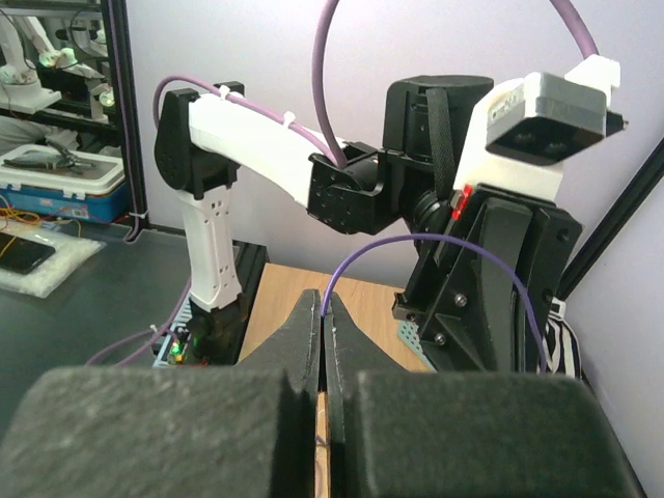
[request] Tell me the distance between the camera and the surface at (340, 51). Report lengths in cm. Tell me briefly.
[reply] 70.5cm from the camera.
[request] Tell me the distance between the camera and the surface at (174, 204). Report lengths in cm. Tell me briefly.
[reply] 94.0cm from the camera.
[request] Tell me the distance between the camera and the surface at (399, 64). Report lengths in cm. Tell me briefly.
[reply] 71.1cm from the camera.
